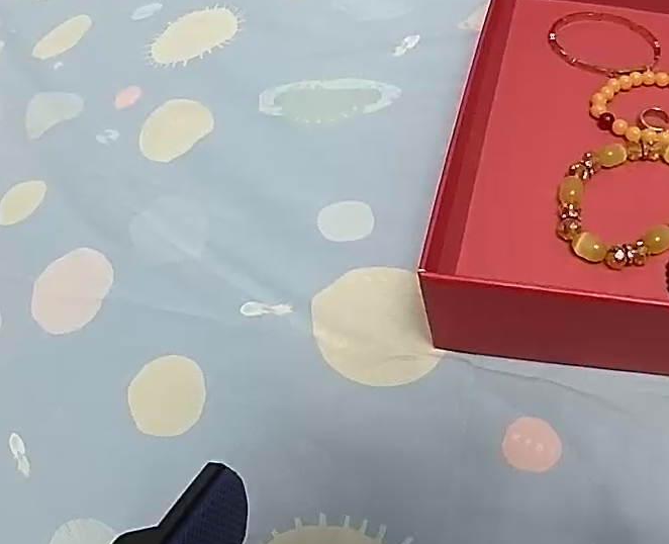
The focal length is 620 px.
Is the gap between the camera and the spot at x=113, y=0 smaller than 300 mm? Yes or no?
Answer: No.
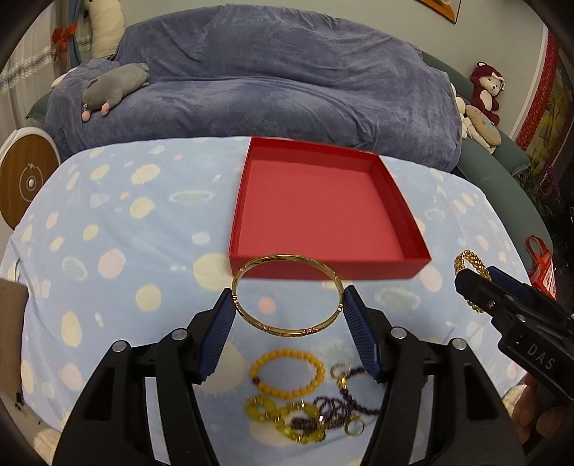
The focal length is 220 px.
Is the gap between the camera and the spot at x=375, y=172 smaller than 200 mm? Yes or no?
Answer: No.
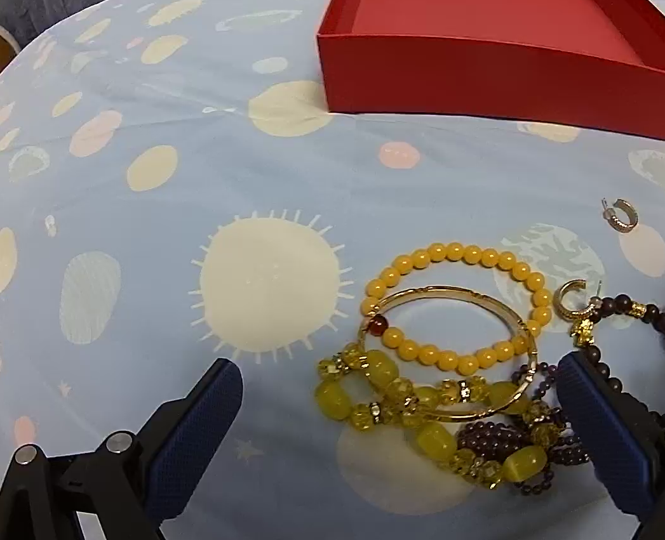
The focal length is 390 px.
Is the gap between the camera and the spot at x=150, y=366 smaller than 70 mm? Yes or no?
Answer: No.
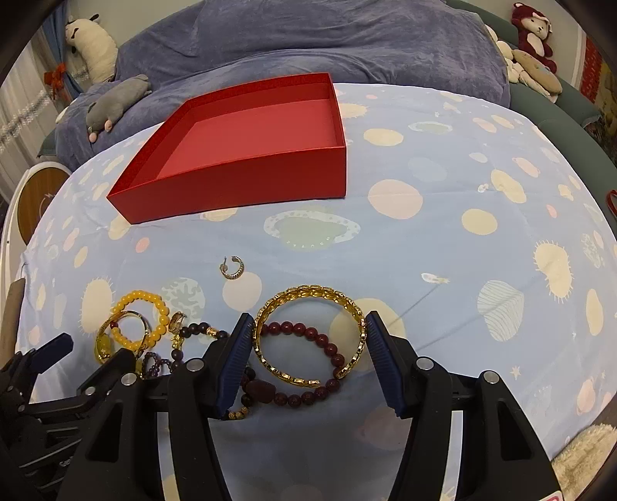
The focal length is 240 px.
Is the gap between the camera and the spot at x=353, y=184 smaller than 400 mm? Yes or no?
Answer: Yes.
